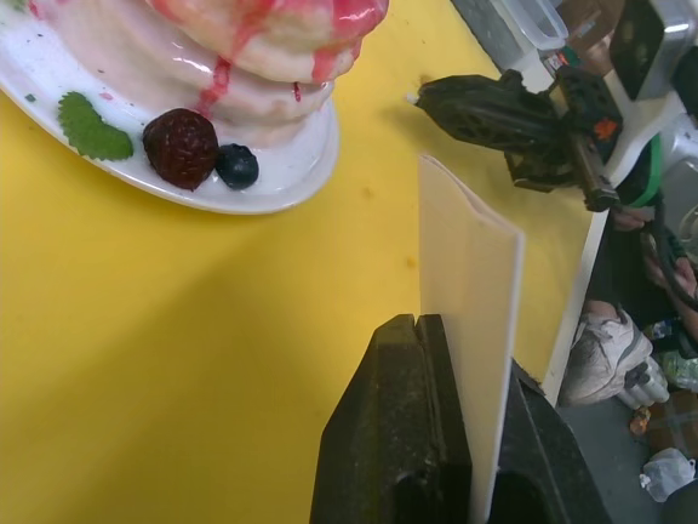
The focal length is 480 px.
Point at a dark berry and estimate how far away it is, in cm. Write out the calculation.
Position in the image: (178, 140)
Edges: (154, 167), (212, 128)
Apparent span = √((212 - 154)² + (167 - 128)²) = 70 px
True span ≈ 1.7 cm
Distance from the camera = focal length · true span / apparent span = 480 · 1.7 / 70 = 11.7 cm
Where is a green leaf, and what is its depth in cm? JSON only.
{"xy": [98, 140], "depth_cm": 11.0}
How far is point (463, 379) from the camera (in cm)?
6.6
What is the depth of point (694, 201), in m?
0.278
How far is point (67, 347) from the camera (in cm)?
10.4
